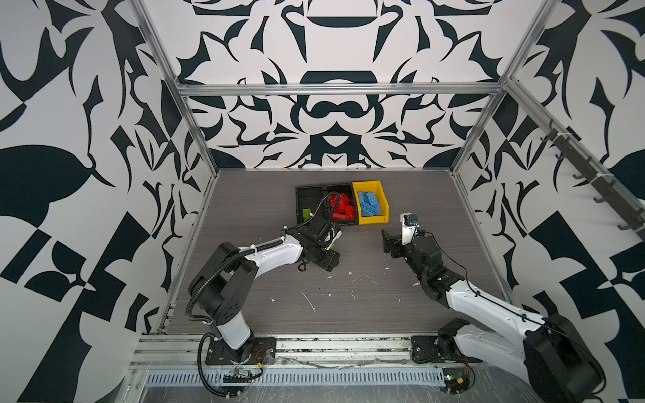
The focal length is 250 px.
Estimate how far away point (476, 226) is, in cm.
110.3
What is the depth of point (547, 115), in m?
0.763
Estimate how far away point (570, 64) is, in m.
0.706
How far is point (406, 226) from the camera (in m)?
0.738
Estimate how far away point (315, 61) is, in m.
0.897
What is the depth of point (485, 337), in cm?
58.8
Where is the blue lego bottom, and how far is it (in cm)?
(370, 207), 104.7 cm
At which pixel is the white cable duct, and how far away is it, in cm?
(389, 376), 71.7 cm
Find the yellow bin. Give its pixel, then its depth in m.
(373, 206), 1.060 m
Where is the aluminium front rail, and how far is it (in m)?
(151, 352), 0.765 m
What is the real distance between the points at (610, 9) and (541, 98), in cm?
23.4
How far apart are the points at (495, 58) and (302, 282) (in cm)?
103.9
